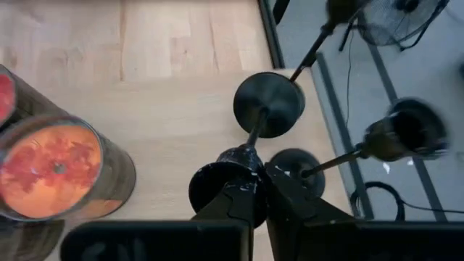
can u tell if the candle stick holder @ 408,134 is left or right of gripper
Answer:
Right.
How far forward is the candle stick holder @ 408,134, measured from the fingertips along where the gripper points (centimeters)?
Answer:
About 1.9 centimeters.
